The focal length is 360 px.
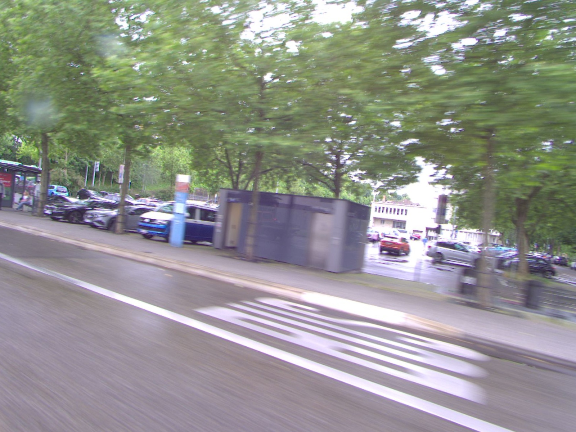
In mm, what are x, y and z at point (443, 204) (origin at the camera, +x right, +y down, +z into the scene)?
(10981, -757, 25003)

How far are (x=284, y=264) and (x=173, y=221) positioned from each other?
4.78 meters

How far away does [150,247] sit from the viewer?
1273 cm

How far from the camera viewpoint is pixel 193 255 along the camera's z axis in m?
12.2

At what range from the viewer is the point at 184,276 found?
8.70 m

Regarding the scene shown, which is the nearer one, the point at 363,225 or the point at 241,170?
the point at 363,225

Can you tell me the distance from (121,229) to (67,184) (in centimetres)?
3592

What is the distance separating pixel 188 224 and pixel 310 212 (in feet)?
20.7

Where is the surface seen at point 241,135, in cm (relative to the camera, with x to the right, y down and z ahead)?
(-125, -210, 966)

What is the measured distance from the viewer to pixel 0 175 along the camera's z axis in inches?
932

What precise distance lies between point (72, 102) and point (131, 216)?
6887 millimetres

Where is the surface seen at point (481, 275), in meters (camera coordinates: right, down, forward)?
(5.07, 1.49, 9.22)

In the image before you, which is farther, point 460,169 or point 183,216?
point 460,169

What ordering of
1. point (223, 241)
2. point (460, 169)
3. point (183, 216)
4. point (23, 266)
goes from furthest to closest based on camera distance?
point (460, 169) > point (223, 241) > point (183, 216) > point (23, 266)

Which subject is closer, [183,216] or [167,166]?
[183,216]

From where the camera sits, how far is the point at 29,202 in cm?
2318

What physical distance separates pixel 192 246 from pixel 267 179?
1604 centimetres

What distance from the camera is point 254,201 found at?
43.2 feet

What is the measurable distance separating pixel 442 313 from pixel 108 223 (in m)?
16.4

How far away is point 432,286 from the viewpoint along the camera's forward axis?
546 inches

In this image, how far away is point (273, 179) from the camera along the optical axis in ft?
99.8

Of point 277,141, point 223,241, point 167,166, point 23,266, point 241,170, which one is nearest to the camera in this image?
point 23,266

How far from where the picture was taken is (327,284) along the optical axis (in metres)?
9.23
